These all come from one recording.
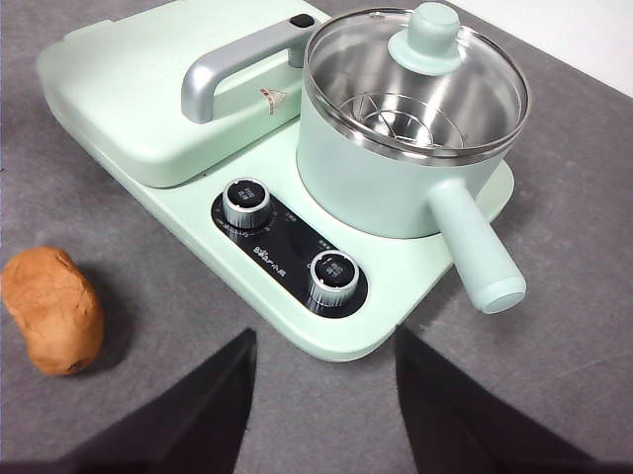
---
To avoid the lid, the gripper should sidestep left.
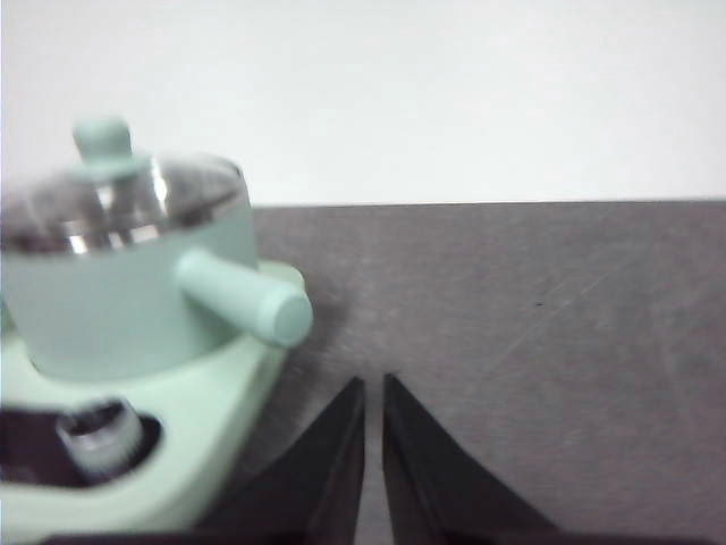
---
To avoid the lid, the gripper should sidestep right.
